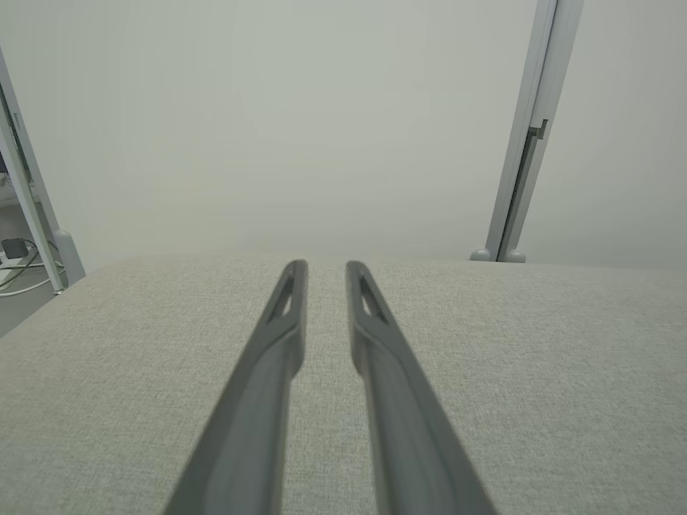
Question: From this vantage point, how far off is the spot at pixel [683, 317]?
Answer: 346mm

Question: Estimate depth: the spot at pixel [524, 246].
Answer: 750mm

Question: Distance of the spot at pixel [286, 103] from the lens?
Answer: 646mm

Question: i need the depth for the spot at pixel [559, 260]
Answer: 749mm

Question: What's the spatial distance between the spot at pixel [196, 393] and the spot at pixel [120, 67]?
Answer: 674mm

